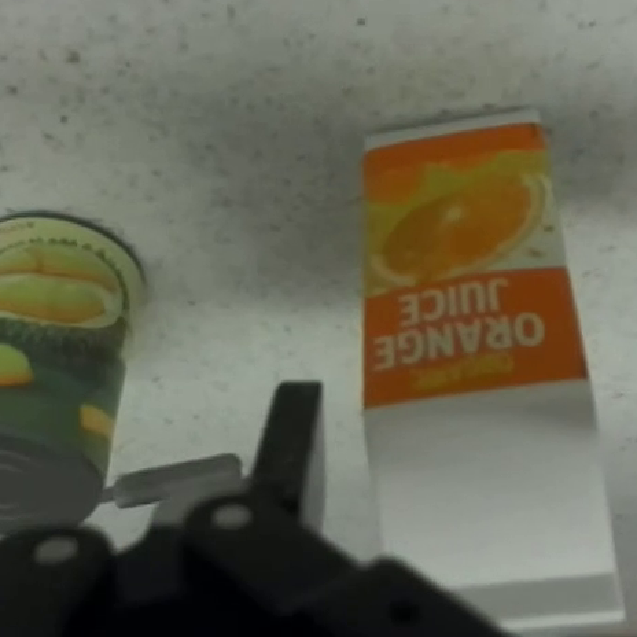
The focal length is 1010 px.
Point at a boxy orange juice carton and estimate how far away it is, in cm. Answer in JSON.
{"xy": [485, 467], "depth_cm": 17.2}
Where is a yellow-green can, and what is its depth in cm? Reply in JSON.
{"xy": [3, 446], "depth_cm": 20.2}
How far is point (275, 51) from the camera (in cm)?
20.5
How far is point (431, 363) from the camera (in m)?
0.174
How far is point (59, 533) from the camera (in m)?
0.109
